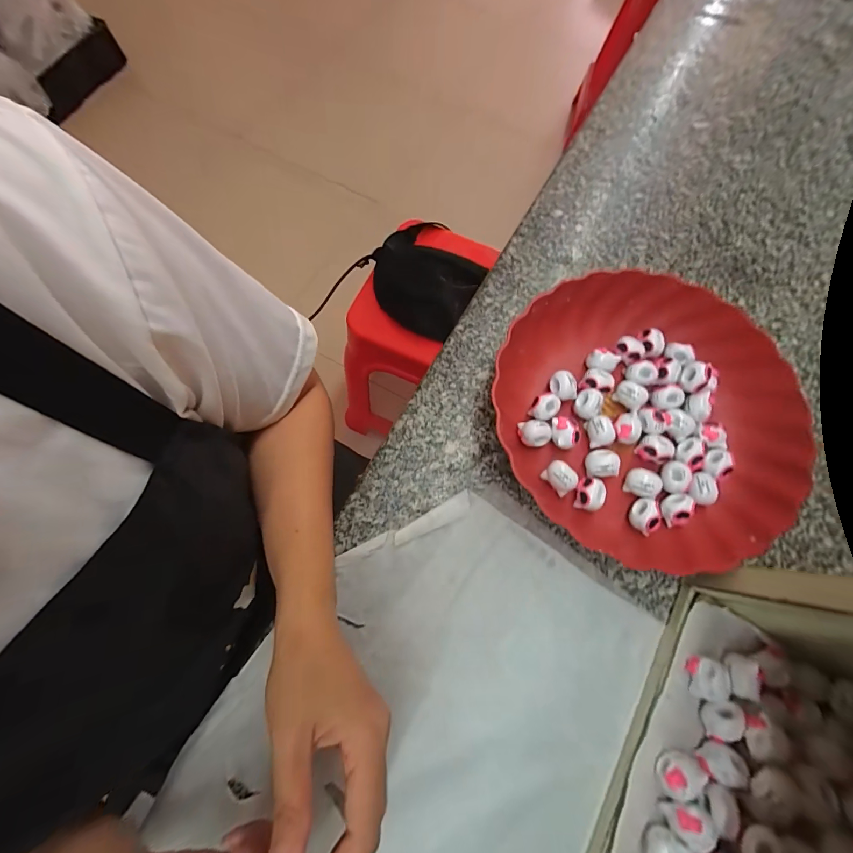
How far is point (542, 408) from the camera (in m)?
0.307
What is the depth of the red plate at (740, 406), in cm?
30.7
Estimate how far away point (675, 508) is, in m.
0.283
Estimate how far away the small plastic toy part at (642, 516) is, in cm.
29.0
